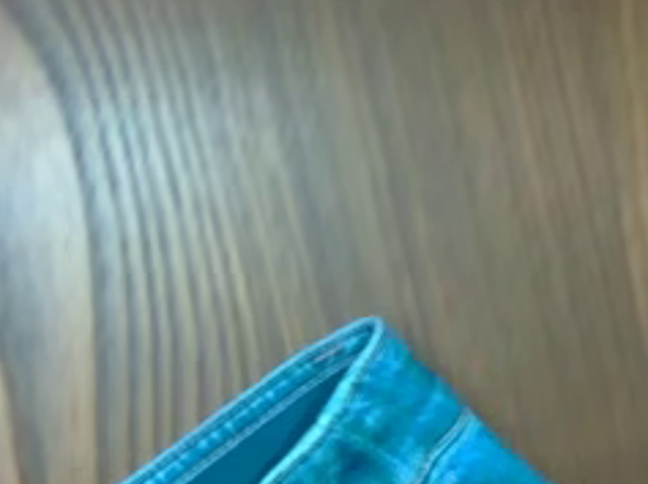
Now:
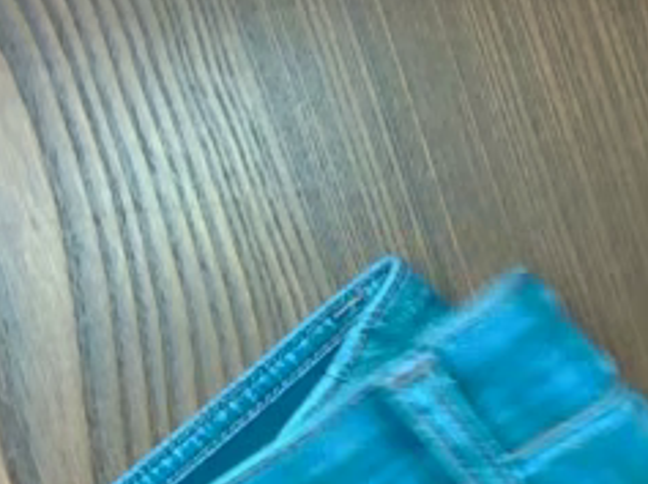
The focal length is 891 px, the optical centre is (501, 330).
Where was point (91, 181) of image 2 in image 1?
[122, 213]
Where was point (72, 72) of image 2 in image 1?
[115, 112]
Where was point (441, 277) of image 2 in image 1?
[423, 337]
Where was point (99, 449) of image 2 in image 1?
[105, 465]
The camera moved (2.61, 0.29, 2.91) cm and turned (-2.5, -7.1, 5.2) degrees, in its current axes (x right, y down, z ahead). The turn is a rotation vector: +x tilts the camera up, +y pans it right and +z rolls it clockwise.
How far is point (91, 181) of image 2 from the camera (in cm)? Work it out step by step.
Same point in image 1: (122, 213)
Lens distortion: small
Corrected for the turn = (122, 213) rotated by (2.5, 7.1, -5.2) degrees = (234, 208)
Shift in x = 234 − 91 = 143 px
Pixels from centre = 234 − 501 = -267 px
Depth = (focal length × move right − pixels from centre × move ahead) ÷ shift = (891 × 2.61 − (-267) × 2.91) ÷ 143 = (2325.51 − (-776.97)) ÷ 143 = 3102.48 ÷ 143 = 21.7 cm
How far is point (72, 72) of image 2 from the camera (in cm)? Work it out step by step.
Same point in image 1: (115, 112)
Lens distortion: small
Corrected for the turn = (115, 112) rotated by (2.5, 7.1, -5.2) degrees = (218, 111)
Shift in x = 218 − 72 = 146 px
Pixels from centre = 218 − 501 = -283 px
Depth = (focal length × move right − pixels from centre × move ahead) ÷ shift = (891 × 2.61 − (-283) × 2.91) ÷ 146 = (2325.51 − (-823.53)) ÷ 146 = 3149.04 ÷ 146 = 21.6 cm
